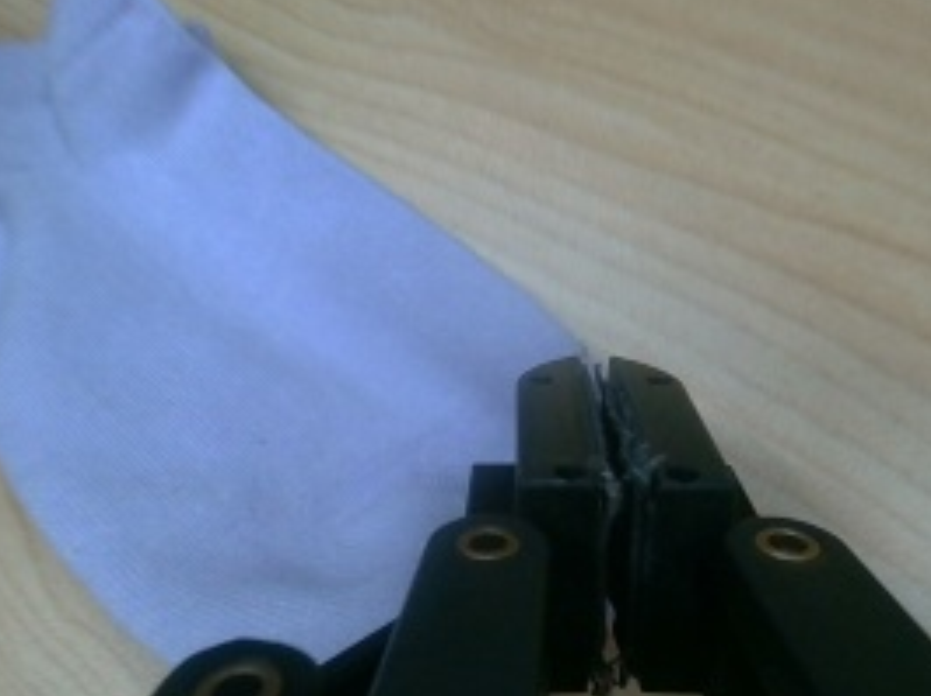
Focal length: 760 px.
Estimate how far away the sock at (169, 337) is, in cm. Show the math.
True span ~ 8.9 cm
Endpoints: (28, 511), (325, 148)
Span in the image = sqrt((325 - 28)**2 + (511 - 148)**2) = 469 px
Distance = focal length * true span / span in the image = 760 * 8.9 / 469 = 14.4 cm
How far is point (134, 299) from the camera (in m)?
0.142
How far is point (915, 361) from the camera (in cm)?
13.4
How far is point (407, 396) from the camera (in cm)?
12.1
